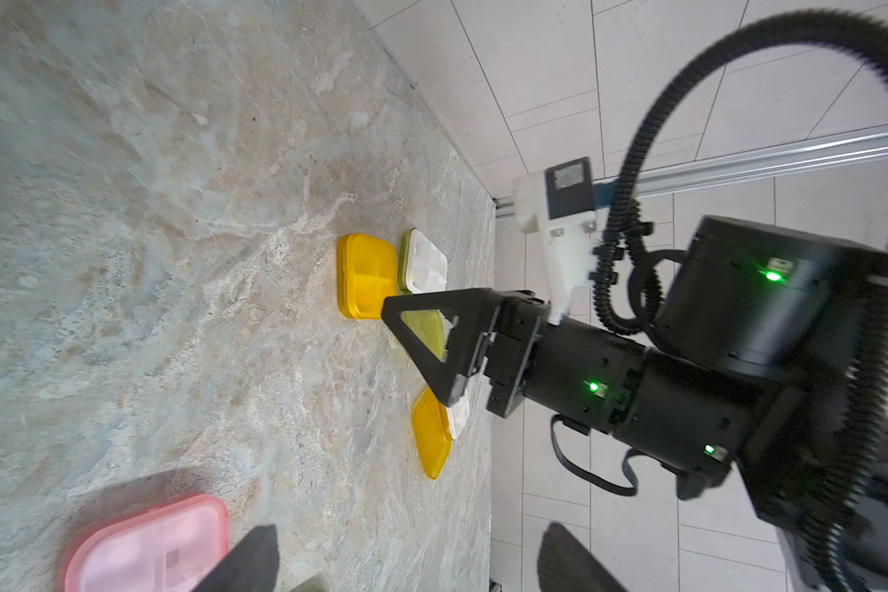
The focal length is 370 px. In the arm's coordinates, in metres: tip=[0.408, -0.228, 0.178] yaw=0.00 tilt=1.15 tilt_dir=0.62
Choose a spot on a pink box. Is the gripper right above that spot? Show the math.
Pink box: at (141, 570)
Going straight down, the gripper lands at: (109, 461)
Offset right in the picture ≈ 0.016 m
Offset up in the picture ≈ -0.052 m
Picture right, in the arm's axes = (cos(yaw), sin(yaw)) = (cos(0.00), sin(0.00)) = (1.000, 0.000)
Picture up, in the arm's axes = (-sin(yaw), cos(yaw)) = (0.000, 1.000)
Move = offset right * picture right + offset up * picture up = 0.016 * (1.000, 0.000) + (-0.052) * (0.000, 1.000) = (0.016, -0.052) m
New position = tip + move = (0.408, -0.228) + (0.016, -0.052) = (0.424, -0.280) m
Distance to move = sqrt(0.016^2 + (-0.052)^2) = 0.054 m
Lined up (within 0.02 m)? 0.054 >= 0.02, so no
